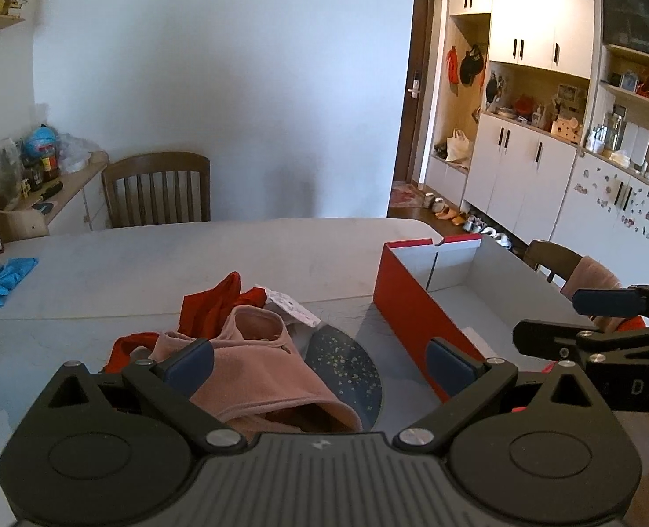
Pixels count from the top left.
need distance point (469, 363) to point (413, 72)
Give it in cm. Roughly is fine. approximately 329 cm
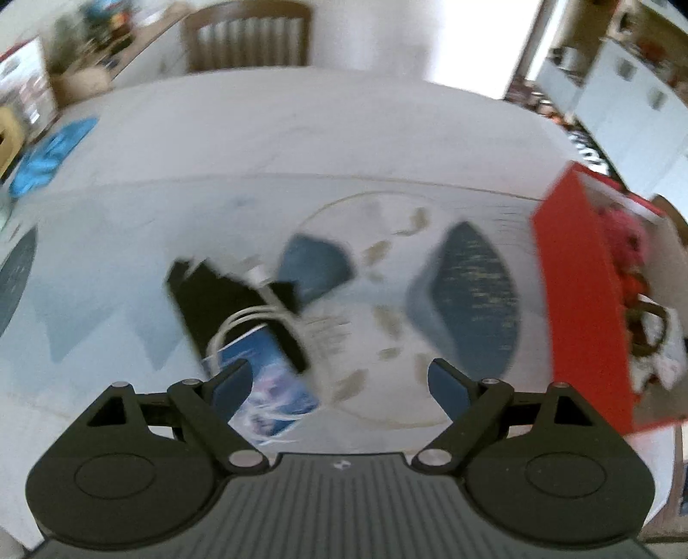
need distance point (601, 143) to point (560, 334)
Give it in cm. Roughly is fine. approximately 238 cm
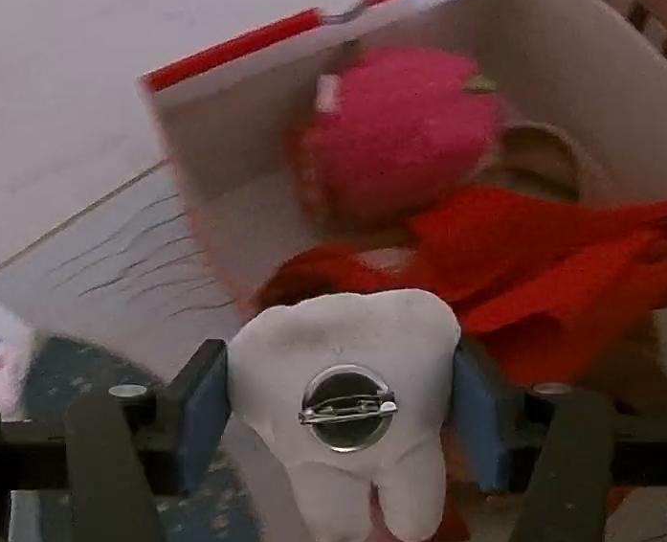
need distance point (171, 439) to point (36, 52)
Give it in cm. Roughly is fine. approximately 42 cm
